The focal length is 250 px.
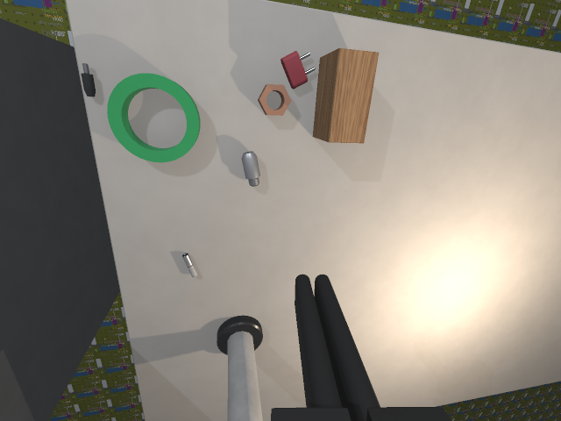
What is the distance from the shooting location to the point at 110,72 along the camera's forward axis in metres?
0.313

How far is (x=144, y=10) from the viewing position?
298 millimetres

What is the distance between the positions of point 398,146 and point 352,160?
84 millimetres

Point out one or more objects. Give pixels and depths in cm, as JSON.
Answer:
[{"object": "charger", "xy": [295, 68], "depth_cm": 34.2}, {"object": "block", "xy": [344, 95], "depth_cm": 31.4}, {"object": "nut", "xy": [282, 95], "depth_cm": 34.7}, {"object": "battery", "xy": [189, 265], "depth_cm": 42.3}, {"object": "plug", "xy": [251, 167], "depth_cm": 37.0}]

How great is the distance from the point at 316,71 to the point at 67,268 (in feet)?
2.952

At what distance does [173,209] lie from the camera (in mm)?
393

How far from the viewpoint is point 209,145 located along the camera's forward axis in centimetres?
36.8

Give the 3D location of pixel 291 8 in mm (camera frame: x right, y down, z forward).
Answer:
(14, -260, 327)

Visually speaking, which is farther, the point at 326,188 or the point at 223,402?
the point at 223,402

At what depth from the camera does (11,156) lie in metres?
0.576

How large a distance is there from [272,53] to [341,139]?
14.9 centimetres

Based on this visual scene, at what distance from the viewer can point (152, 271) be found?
425mm

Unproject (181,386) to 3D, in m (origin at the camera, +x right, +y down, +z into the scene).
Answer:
(-0.210, 0.372, 0.537)

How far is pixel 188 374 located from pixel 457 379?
0.770 m

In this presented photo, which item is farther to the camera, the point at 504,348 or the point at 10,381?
the point at 504,348

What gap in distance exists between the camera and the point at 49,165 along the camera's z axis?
70.1cm

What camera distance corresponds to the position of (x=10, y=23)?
573mm

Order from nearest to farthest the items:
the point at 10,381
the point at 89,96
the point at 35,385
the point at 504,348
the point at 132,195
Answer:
1. the point at 89,96
2. the point at 132,195
3. the point at 10,381
4. the point at 35,385
5. the point at 504,348
